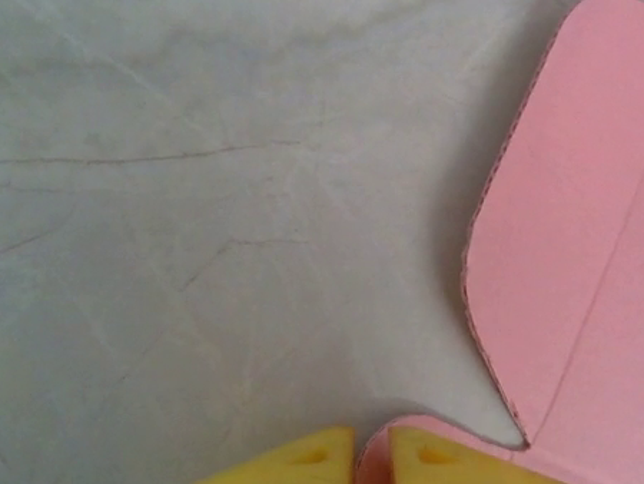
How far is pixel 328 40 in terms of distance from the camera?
9.3 centimetres

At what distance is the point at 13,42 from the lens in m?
0.08

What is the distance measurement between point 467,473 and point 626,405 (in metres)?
0.06

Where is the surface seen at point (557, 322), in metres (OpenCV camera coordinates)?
(0.047, 0.016, 0.109)

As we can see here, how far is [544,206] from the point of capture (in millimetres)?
107

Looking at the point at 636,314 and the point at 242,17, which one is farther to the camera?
the point at 636,314

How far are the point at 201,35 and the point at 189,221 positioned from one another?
28mm

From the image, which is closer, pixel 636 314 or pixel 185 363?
pixel 185 363

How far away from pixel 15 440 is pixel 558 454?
0.10 m

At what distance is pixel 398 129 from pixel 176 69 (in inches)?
1.47

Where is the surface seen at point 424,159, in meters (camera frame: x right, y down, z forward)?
(0.018, -0.015, 0.099)

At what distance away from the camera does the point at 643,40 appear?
114 millimetres

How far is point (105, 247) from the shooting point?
0.273ft

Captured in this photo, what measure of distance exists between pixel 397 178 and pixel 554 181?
0.113ft

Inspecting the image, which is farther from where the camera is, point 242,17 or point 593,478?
point 593,478

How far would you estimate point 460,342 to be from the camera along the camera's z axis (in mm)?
102

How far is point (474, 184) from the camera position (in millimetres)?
102

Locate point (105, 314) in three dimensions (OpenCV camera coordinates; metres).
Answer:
(-0.031, 0.010, 0.084)

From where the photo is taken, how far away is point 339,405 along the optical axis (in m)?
0.10

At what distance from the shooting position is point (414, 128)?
98 mm

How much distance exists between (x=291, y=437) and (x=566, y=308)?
2.35 inches
